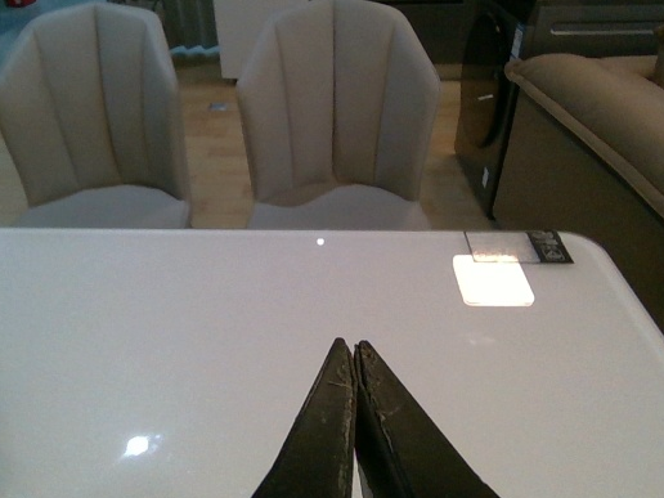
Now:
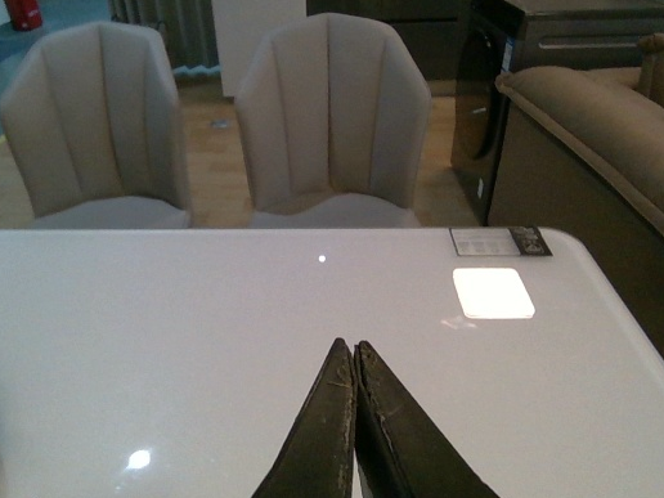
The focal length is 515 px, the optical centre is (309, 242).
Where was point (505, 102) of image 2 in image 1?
[514, 90]
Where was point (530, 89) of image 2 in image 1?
[541, 77]
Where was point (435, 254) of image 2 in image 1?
[448, 257]
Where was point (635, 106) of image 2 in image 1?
[651, 98]
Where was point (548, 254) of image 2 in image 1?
[569, 261]
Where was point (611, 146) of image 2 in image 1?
[627, 140]
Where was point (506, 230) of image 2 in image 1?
[524, 235]
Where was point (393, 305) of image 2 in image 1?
[405, 315]
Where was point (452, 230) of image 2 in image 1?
[467, 234]
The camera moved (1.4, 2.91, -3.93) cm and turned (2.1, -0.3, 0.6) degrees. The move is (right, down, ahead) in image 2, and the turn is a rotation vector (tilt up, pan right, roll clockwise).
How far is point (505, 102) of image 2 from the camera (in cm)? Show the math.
Same point in image 1: (514, 90)
Lens distortion: small
With the camera's turn undone = (514, 90) rotated by (-2.1, 0.3, -0.6) degrees = (514, 108)
Shift in x = 514 - 505 = 9 px, too small to triangulate
Depth by eye: about 184.1 cm
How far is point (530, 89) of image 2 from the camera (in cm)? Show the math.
Same point in image 1: (541, 77)
Lens distortion: small
With the camera's turn undone = (541, 77) rotated by (-2.1, 0.3, -0.6) degrees = (540, 95)
Shift in x = 540 - 530 = 10 px
Pixels from centre = 540 - 309 = 231 px
Depth = (focal length * move right - pixels from centre * move ahead) / shift = (515 * 1.4 - 231 * (-3.93)) / 10 = (721 - (-907.83)) / 10 = 1628.83 / 10 = 162.9 cm
